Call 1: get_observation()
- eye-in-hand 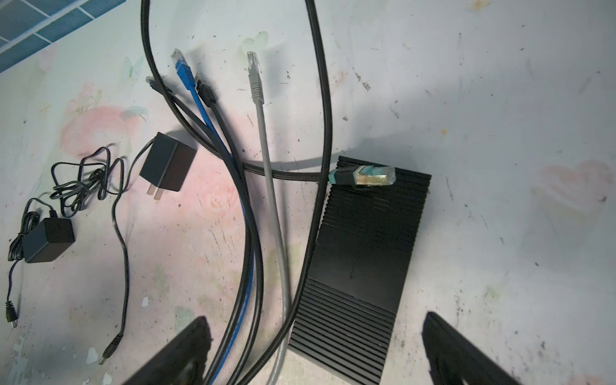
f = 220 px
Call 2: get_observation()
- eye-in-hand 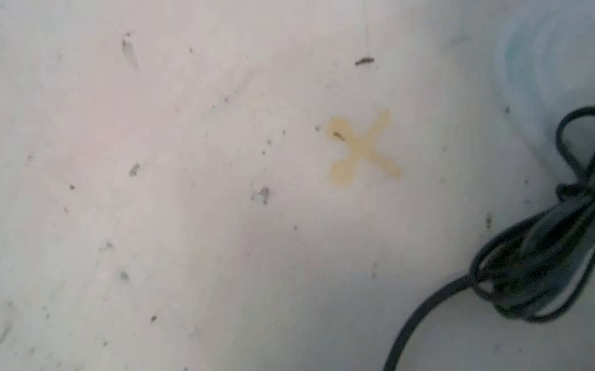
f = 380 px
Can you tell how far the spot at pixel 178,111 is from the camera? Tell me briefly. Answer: Roughly 12 centimeters.
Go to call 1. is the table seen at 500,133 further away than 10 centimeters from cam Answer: Yes.
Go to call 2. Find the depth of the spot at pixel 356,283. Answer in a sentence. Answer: It's roughly 10 centimeters from the lens.
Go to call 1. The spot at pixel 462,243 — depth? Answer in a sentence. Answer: Its depth is about 16 centimeters.
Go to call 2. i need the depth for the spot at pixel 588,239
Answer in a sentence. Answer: The spot at pixel 588,239 sits about 8 centimeters away.
